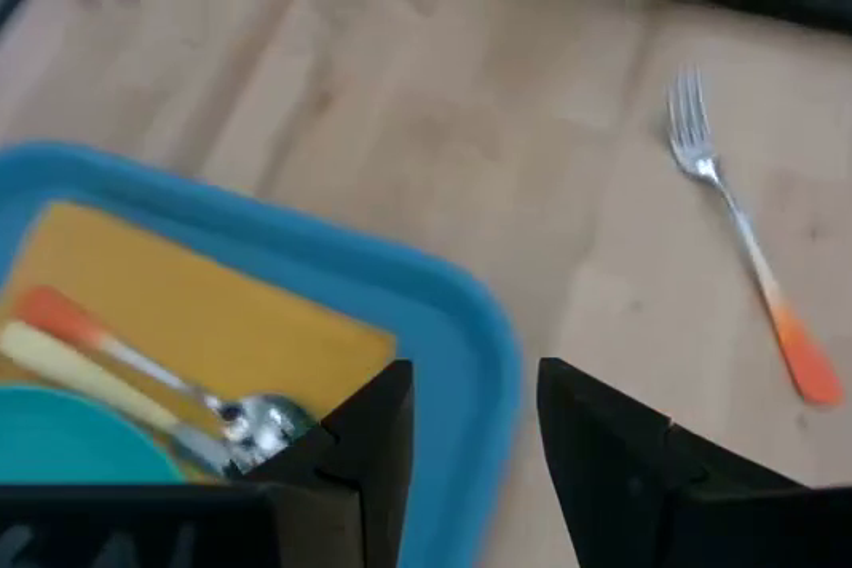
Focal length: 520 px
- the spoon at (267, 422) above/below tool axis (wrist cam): Down by 93 mm.
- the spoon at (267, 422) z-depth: 251 mm.
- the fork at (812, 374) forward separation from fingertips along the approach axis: 139 mm.
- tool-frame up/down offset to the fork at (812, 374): Down by 80 mm.
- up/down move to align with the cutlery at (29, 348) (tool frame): Down by 67 mm.
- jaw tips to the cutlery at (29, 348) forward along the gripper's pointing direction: 143 mm.
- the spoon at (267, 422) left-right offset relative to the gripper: Left by 87 mm.
